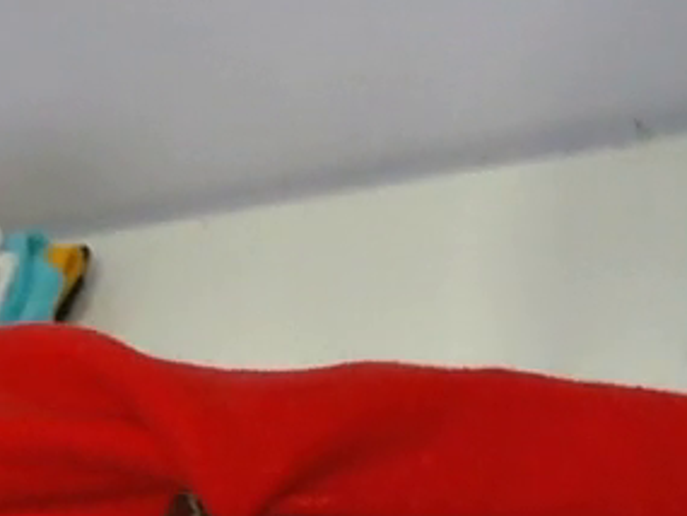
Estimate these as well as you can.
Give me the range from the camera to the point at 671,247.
72.3 cm
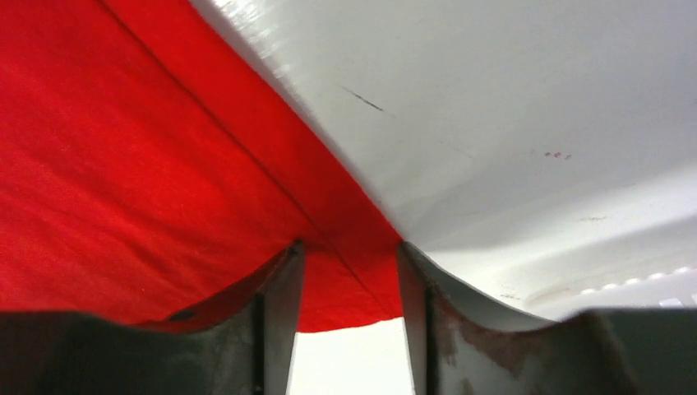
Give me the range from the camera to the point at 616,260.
15.6 cm
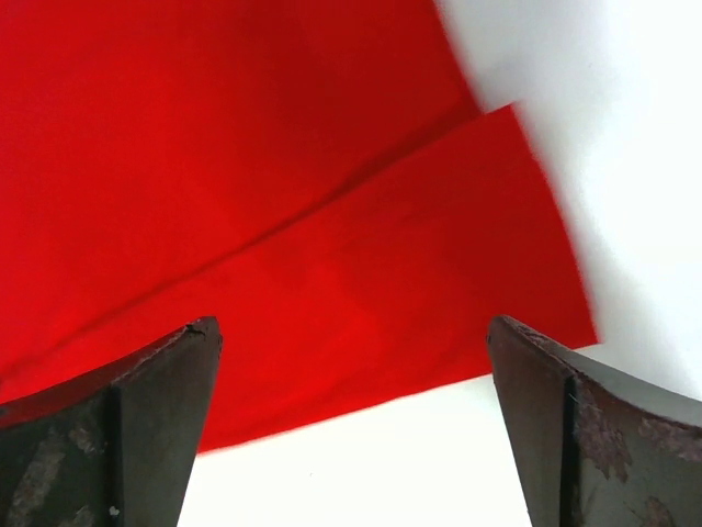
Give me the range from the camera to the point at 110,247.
25.7 cm
